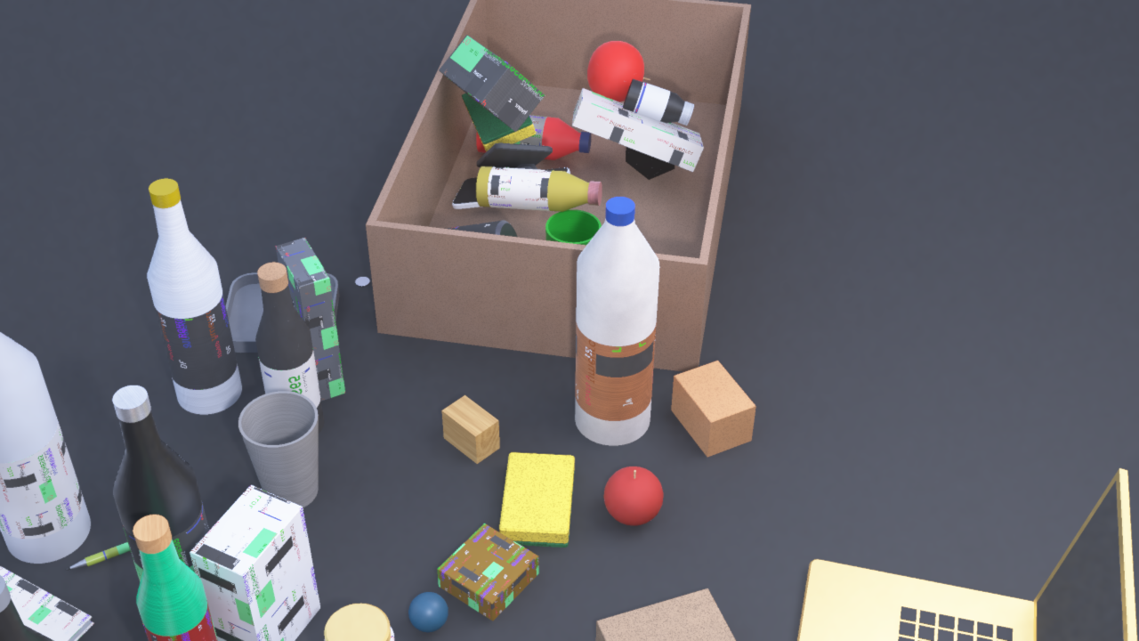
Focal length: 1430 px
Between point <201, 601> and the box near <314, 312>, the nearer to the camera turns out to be point <201, 601>.
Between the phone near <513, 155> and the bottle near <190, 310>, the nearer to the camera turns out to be the bottle.
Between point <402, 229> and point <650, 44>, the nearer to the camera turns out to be point <402, 229>.
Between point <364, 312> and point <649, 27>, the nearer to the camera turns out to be point <364, 312>.
